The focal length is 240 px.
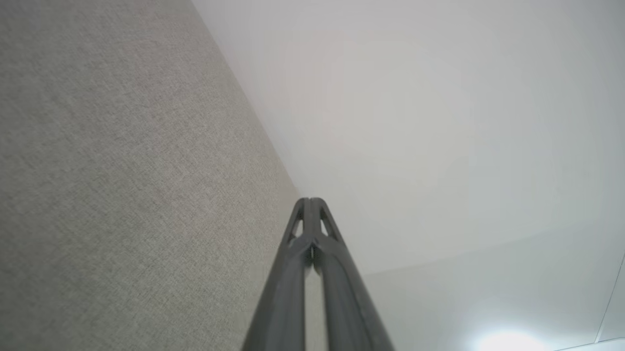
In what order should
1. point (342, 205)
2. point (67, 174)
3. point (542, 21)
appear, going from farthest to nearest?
point (342, 205)
point (542, 21)
point (67, 174)

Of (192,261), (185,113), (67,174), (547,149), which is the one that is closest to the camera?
(67,174)

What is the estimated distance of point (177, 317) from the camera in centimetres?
16.8

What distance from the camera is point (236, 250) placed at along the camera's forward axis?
9.43 inches

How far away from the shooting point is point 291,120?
59.7 cm

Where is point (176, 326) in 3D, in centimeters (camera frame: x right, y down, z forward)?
(-9.4, 11.2, 16.6)

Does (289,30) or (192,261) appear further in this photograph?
(289,30)

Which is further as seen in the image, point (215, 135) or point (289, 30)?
point (289, 30)

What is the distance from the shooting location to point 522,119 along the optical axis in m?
0.456

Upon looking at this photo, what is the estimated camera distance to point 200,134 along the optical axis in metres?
0.252

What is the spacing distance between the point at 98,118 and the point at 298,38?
42.4 cm

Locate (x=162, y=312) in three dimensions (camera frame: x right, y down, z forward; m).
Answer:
(-0.100, 0.099, 0.161)

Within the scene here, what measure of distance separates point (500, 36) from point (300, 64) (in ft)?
1.206

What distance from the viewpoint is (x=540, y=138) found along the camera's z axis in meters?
0.466

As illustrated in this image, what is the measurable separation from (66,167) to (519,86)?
0.619m

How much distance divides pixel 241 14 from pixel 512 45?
0.516 m

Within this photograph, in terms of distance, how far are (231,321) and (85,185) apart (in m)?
0.155

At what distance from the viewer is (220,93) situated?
0.327 metres

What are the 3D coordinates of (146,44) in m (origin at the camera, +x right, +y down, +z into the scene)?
(-0.158, -0.119, 0.228)

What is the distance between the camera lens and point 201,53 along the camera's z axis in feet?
1.046

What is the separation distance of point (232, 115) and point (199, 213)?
0.534 feet

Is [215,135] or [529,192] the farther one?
[529,192]

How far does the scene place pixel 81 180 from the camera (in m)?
0.141
